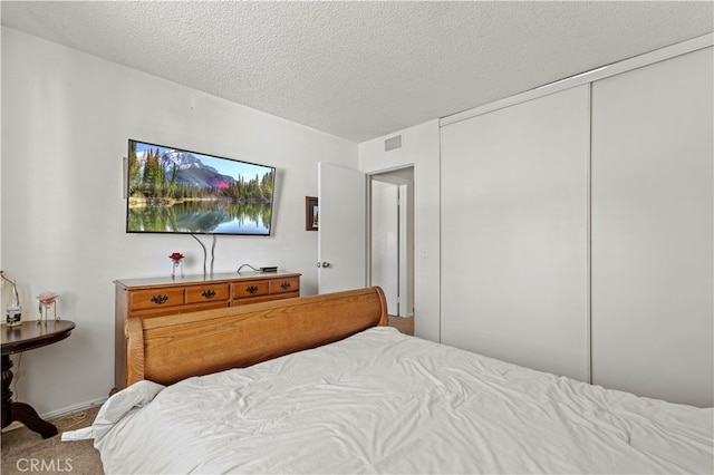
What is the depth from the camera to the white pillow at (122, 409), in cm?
122.5
